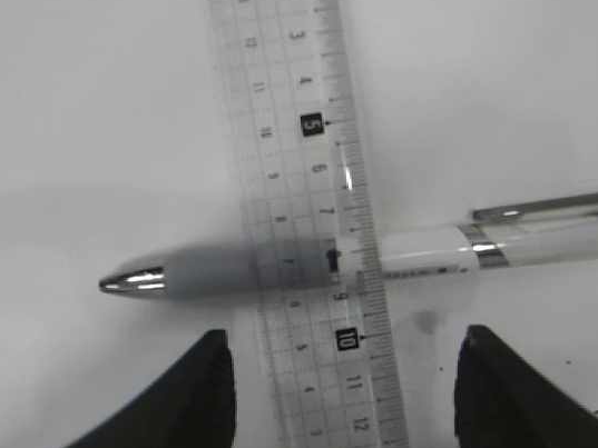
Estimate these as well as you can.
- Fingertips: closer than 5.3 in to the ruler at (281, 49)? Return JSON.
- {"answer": true}
